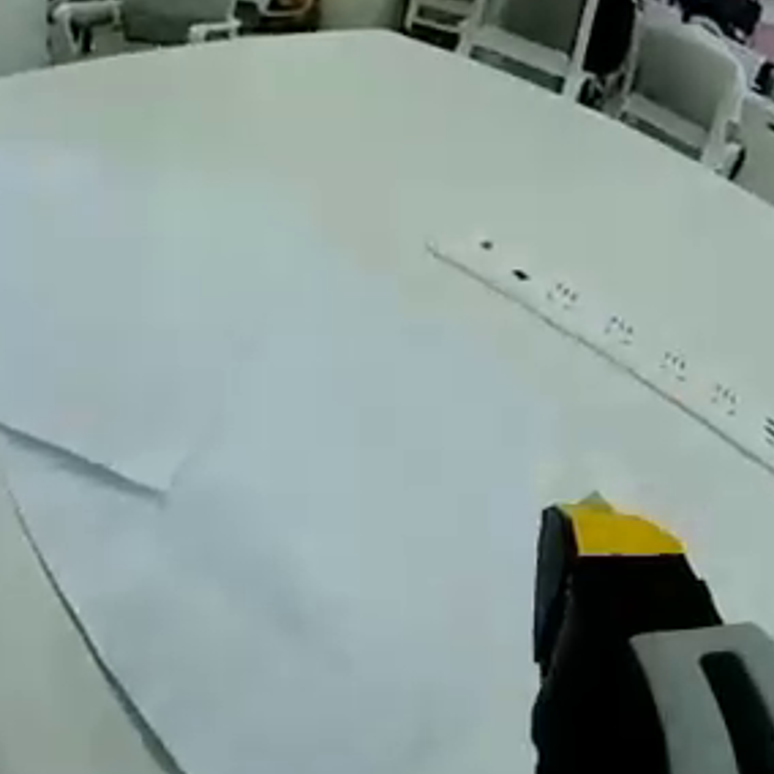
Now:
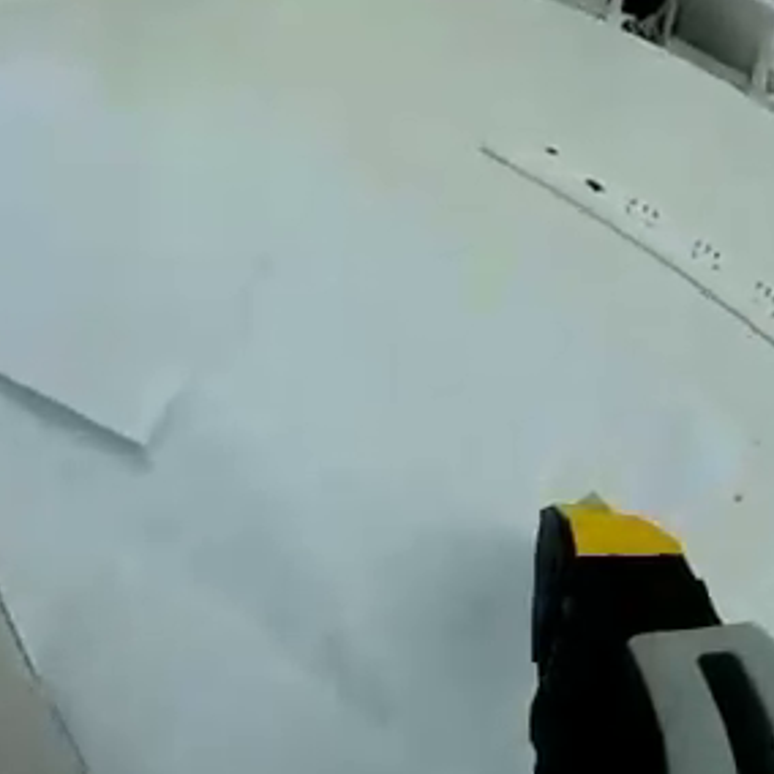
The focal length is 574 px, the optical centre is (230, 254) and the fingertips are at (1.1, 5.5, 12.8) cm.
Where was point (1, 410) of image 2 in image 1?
[47, 471]
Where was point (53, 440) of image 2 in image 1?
[95, 494]
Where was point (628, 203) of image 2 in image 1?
[552, 288]
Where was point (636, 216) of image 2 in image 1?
[556, 299]
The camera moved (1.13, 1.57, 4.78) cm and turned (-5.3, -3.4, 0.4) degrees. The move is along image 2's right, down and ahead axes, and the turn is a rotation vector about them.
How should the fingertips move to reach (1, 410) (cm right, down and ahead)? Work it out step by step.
Same point in image 1: (47, 471)
Lens distortion: significant, but it mostly cancels in the depth
Corrected for the turn = (47, 471) rotated by (5.3, 3.4, -0.4) degrees = (90, 410)
Disparity in x = 90 − 1 = 89 px
Pixels from centre = 90 − 230 = -140 px
Depth = (focal length × move right − pixels from centre × move ahead) / disparity = (574 × 1.13 − (-140) × 4.78) / 89 = (648.62 − (-669.2)) / 89 = 1317.82 / 89 = 14.8 cm
Right of the camera ≈ -6.4 cm
Down from the camera ≈ 4.4 cm
From the fingertips = (right, down, depth) − fingertips = (-6.4, 4.4, 14.8) − (1.1, 5.5, 12.8) = (-7.5, -1.1, 2.0) cm
Between the fingers? no
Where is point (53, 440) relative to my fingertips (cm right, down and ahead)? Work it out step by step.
Same point in image 1: (95, 494)
Lens distortion: significant, but it mostly cancels in the depth
Corrected for the turn = (95, 494) rotated by (5.3, 3.4, -0.4) degrees = (136, 432)
Disparity in x = 136 − 53 = 83 px
Pixels from centre = 136 − 230 = -94 px
Depth = (focal length × move right − pixels from centre × move ahead) / disparity = (574 × 1.13 − (-94) × 4.78) / 83 = (648.62 − (-449.32)) / 83 = 1097.94 / 83 = 13.2 cm
Right of the camera ≈ -4.4 cm
Down from the camera ≈ 4.6 cm
From the fingertips = (right, down, depth) − fingertips = (-4.4, 4.6, 13.2) − (1.1, 5.5, 12.8) = (-5.5, -0.9, 0.4) cm
Between the fingers? no
